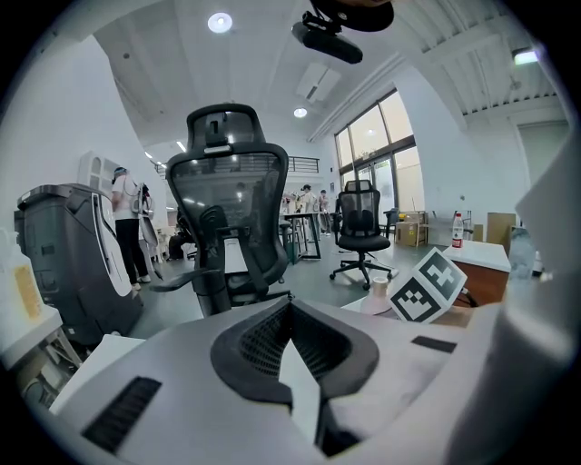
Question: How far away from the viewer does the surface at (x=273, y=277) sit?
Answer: 65.1 centimetres

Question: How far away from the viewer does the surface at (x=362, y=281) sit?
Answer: 130.7 centimetres

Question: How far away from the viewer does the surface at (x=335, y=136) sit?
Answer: 541.3 centimetres

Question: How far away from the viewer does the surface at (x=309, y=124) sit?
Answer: 546.0 centimetres

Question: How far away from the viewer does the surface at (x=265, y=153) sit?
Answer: 48.0 centimetres

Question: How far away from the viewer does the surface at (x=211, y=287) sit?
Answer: 13.6 centimetres

